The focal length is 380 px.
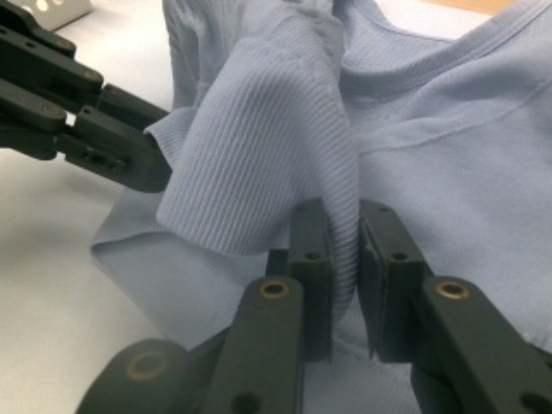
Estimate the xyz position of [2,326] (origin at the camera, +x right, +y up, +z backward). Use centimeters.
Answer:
(-12.0, -5.3, -17.4)

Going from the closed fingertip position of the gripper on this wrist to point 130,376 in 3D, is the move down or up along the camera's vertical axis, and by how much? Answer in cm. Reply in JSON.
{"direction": "down", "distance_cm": 1.8}

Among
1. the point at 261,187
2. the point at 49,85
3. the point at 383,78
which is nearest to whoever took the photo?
the point at 261,187

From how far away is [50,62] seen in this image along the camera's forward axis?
0.540 feet

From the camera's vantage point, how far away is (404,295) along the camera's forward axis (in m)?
0.076

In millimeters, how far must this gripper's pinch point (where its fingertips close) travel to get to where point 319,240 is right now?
27

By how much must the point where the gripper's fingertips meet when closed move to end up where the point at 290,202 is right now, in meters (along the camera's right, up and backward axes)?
(-0.013, 0.008, -0.006)

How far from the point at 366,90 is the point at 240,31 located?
124 millimetres

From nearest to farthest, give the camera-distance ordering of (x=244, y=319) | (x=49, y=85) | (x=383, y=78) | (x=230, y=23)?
(x=244, y=319)
(x=230, y=23)
(x=49, y=85)
(x=383, y=78)

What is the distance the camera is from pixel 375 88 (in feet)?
0.781

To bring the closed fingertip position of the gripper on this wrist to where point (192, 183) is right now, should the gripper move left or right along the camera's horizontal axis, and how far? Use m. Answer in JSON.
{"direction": "left", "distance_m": 0.041}

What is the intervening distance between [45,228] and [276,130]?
0.162 m

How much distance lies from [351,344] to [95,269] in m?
0.127

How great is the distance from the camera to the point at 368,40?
280 millimetres

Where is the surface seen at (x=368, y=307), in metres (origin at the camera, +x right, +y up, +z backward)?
(0.022, -0.024, -0.087)

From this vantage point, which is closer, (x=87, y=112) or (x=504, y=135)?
(x=87, y=112)

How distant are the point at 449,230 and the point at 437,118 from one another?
3.19 inches

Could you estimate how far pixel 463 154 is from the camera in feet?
0.642

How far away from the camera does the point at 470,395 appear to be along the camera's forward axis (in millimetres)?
48

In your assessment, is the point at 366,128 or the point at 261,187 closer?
the point at 261,187

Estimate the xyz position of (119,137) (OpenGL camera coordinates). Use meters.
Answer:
(-0.063, 0.029, -0.158)

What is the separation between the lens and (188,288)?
17.2 cm

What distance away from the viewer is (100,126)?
0.513 feet

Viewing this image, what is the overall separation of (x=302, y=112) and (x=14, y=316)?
0.530 ft

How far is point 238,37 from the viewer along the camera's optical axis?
0.452 ft

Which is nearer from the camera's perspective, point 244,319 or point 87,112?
point 244,319

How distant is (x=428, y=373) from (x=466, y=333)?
16mm
